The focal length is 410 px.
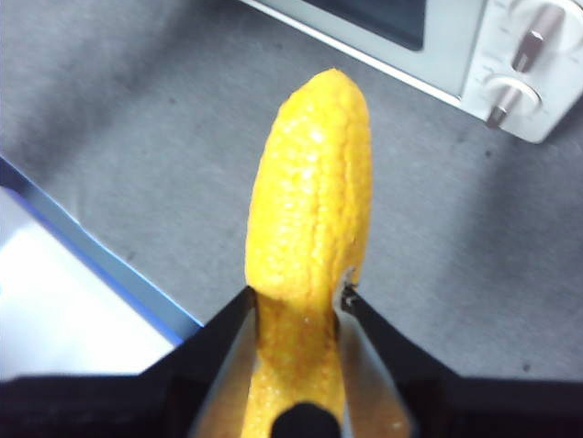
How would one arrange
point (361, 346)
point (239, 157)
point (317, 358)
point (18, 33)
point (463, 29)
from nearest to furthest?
point (361, 346) < point (317, 358) < point (463, 29) < point (239, 157) < point (18, 33)

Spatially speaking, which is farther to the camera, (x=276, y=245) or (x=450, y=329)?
(x=450, y=329)

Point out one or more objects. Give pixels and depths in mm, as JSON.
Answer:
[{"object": "knobs", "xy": [513, 95], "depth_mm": 251}, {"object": "corn", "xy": [312, 199], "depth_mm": 113}]

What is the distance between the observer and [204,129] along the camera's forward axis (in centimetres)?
40.6

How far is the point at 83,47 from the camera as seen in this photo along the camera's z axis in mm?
464

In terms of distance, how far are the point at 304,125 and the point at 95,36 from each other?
44.7cm

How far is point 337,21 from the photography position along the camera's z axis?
1.025 feet

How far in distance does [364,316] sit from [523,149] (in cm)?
28.9

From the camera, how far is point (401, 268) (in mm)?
336

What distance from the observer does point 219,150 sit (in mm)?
398

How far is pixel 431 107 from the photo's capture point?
353 mm

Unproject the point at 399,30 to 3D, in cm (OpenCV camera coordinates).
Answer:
(7.2, -12.6, 27.6)

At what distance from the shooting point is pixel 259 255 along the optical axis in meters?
0.12

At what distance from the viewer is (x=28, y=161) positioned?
0.45 m

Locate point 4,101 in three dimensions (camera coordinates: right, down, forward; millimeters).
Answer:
(-328, -134, 478)

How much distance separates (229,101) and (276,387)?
33.3cm

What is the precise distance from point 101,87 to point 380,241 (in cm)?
33.5

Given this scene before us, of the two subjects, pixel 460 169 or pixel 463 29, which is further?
pixel 460 169
